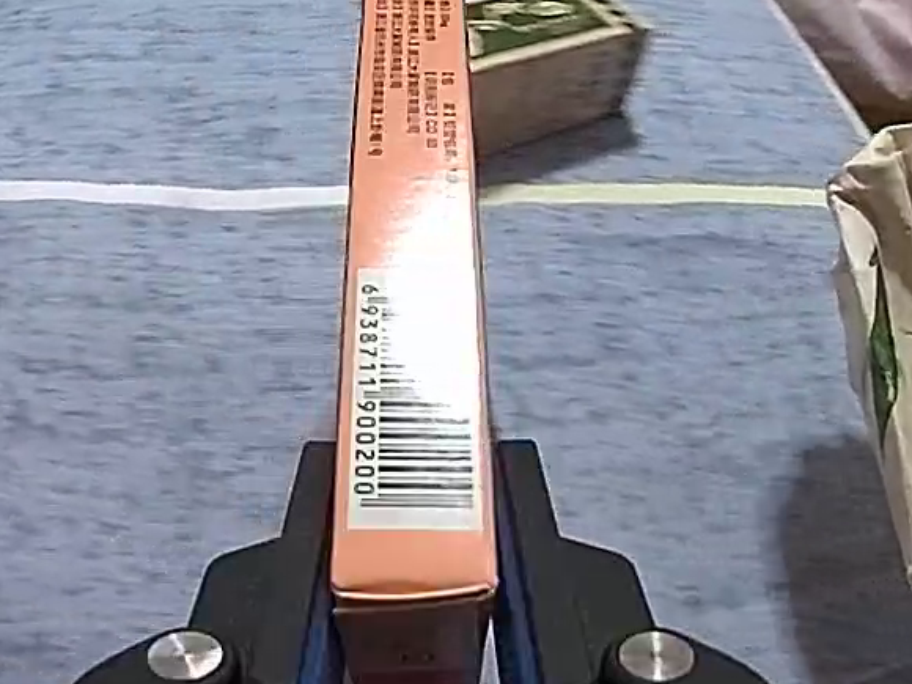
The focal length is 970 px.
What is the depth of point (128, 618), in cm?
15.7
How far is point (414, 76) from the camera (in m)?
0.13
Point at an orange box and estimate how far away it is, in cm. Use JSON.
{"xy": [415, 546], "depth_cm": 8.9}
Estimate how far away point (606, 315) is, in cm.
23.0
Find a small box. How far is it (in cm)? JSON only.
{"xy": [555, 49], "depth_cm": 25.1}
